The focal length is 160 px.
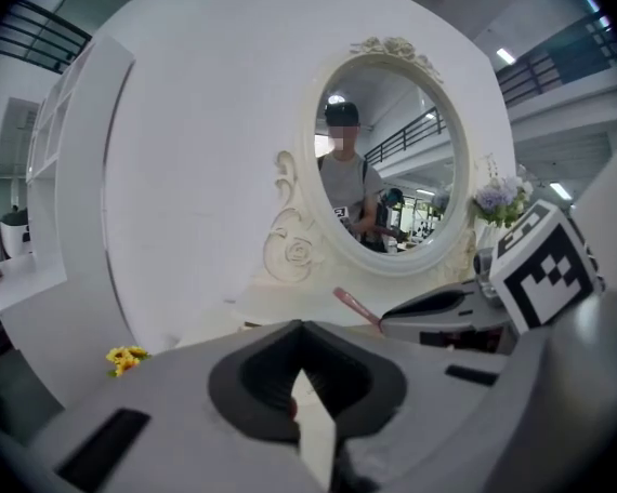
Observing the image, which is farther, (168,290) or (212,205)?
(168,290)

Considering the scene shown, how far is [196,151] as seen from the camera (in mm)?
394

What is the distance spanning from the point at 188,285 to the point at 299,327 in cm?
58.3

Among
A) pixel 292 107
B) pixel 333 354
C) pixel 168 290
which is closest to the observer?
pixel 333 354

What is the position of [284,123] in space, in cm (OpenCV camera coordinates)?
(-5.3, -27.5, 30.9)

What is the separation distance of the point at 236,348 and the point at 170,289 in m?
0.67

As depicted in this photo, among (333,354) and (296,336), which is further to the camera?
(296,336)

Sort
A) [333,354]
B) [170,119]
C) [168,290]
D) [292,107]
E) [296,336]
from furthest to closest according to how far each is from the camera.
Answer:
[168,290] → [170,119] → [292,107] → [296,336] → [333,354]

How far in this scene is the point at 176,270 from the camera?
48.3 cm

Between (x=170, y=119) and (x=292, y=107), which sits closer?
(x=292, y=107)

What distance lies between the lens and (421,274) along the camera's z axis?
40.5 cm

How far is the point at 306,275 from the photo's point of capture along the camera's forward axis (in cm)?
39.2

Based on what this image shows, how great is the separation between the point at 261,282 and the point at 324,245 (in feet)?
0.59

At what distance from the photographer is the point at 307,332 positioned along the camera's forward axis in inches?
3.66

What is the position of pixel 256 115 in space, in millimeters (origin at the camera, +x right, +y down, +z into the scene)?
(-124, -314, 313)

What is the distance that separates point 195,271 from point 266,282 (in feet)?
0.96

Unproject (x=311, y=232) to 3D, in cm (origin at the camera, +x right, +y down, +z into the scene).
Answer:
(0.6, -3.1, 37.1)

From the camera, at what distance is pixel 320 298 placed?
36.3cm

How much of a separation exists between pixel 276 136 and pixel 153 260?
2.037 ft

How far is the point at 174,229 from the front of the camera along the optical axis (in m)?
0.45

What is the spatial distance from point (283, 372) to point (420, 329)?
124 millimetres

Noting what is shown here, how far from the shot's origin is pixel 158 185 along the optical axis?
0.42 metres

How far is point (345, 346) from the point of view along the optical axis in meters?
0.07
